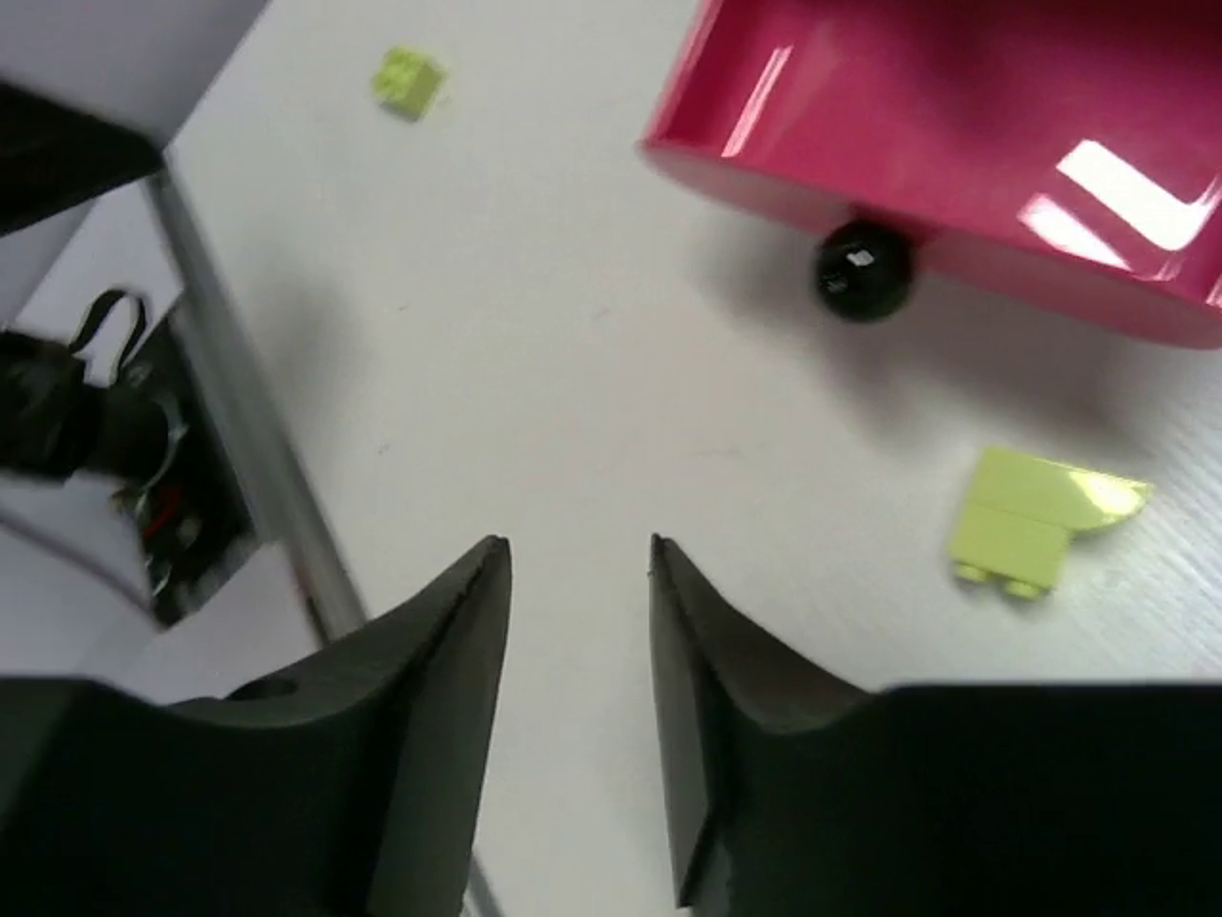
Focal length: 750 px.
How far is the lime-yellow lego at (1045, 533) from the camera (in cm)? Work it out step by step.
Actual size ~ 4.1 cm
Edge pixels: (1030, 597), (1063, 465)
Size in the image = sqrt((1063 - 1030)**2 + (597 - 465)**2) = 136 px
Distance = focal length * actual size / size in the image = 750 * 4.1 / 136 = 22.6 cm
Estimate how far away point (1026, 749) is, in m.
0.03
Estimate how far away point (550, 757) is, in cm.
33.1
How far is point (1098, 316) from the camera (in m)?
0.19
